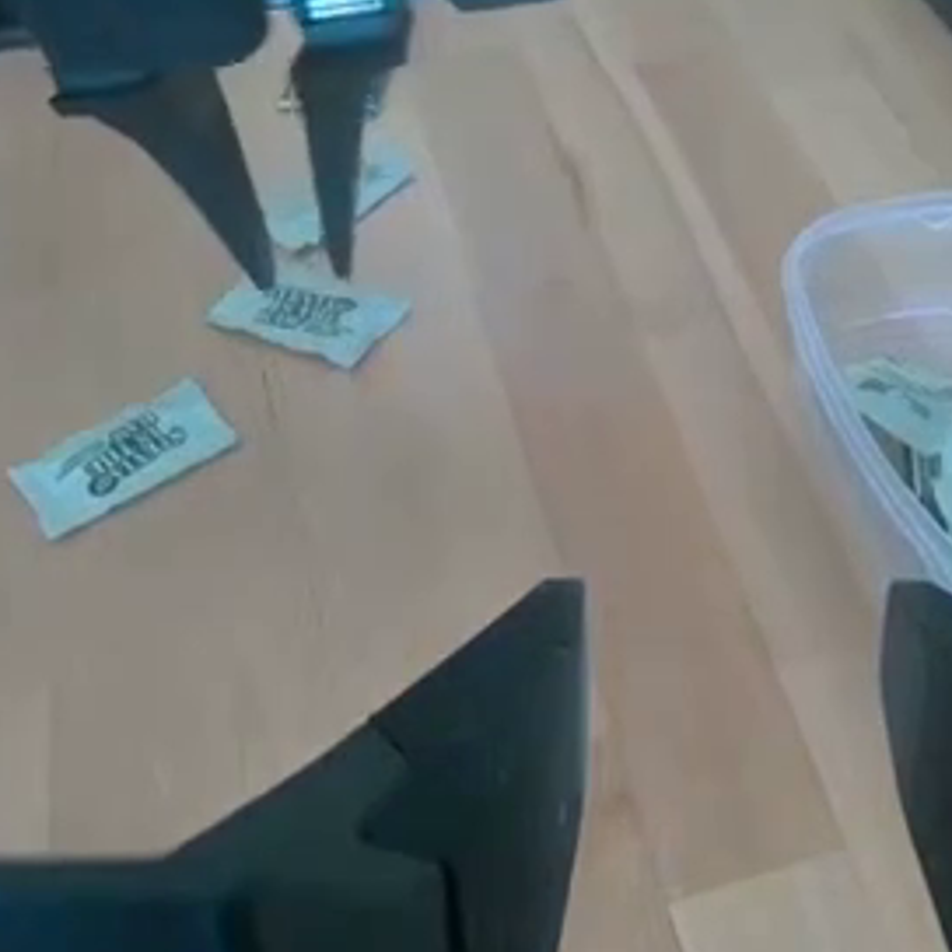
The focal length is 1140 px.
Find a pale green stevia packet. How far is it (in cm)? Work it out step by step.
Pixel: (124, 456)
Edge pixels: (32, 505), (215, 409)
Size in the image = √((215 − 32)² + (505 − 409)²) = 207 px
Actual size ≈ 5.9 cm
Depth = focal length × actual size ÷ size in the image = 1140 × 5.9 ÷ 207 = 32.5 cm
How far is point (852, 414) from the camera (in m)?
0.31
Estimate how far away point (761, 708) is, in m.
0.29
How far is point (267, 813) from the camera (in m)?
0.06
